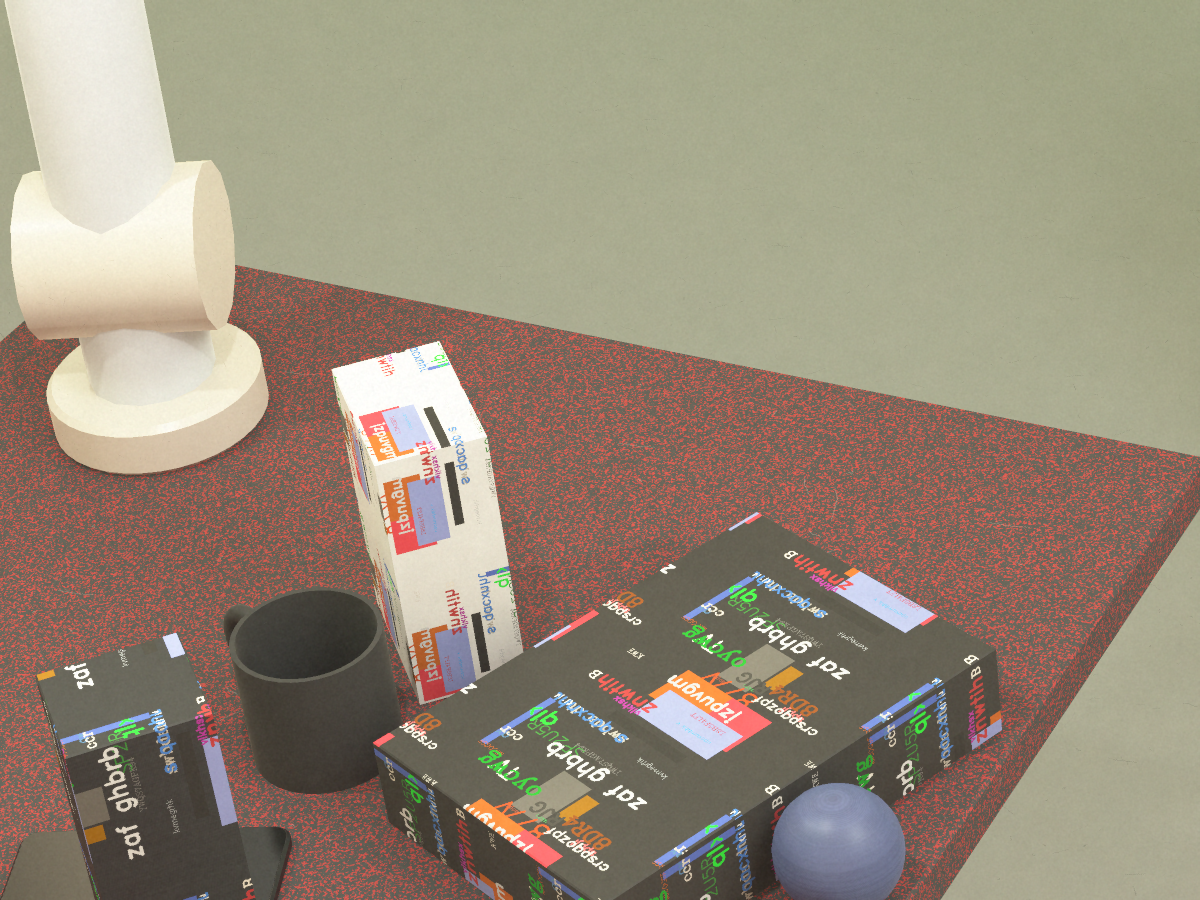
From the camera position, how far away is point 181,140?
159.64 inches

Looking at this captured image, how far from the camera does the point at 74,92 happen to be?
81.79 inches

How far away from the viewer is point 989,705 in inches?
73.67

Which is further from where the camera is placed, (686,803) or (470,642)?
(470,642)

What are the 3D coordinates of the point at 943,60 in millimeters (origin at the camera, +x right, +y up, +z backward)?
(386, 438, -3992)

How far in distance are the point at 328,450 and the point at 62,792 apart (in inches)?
13.15

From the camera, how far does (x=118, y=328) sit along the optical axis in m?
2.16

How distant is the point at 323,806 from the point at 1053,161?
2040 mm

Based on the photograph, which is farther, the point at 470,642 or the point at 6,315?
the point at 6,315

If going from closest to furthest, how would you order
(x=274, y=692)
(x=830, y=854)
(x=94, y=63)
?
1. (x=830, y=854)
2. (x=274, y=692)
3. (x=94, y=63)

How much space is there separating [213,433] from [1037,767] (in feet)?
3.37

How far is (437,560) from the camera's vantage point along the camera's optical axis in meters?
1.92

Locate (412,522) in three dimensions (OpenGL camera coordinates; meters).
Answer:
(-0.100, -0.039, -1.901)

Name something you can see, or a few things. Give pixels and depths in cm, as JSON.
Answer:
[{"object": "ball", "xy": [838, 845], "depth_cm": 174.1}]

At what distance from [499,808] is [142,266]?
19.25 inches

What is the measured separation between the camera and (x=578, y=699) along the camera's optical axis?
186.3cm

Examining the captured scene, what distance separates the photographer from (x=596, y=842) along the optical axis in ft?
5.80

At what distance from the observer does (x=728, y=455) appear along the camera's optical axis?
213.1 centimetres
